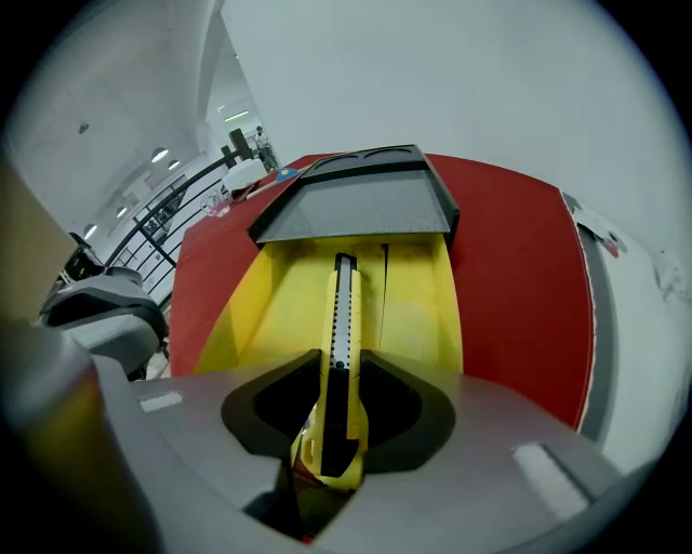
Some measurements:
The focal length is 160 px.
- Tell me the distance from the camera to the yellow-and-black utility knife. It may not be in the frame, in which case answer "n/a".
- Depth: 11.7 centimeters.
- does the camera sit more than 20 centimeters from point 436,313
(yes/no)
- No.
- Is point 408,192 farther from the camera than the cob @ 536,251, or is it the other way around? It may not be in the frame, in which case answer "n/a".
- n/a
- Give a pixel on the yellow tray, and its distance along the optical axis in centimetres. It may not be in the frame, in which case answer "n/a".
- 406,314, 14.3 centimeters
